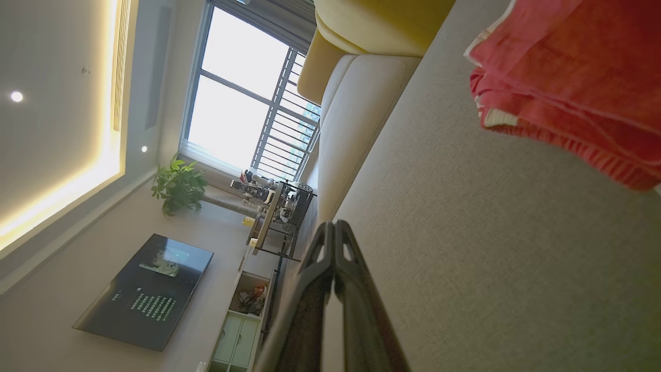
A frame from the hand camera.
how long is the dark television
Round it. ~4 feet
What distance separates the dark television from the potted plant? Round it. ~5 feet
The dark television vs the potted plant, which is nearer the lens? the dark television
Does the dark television fit in 1.2 feet of space side to side? no
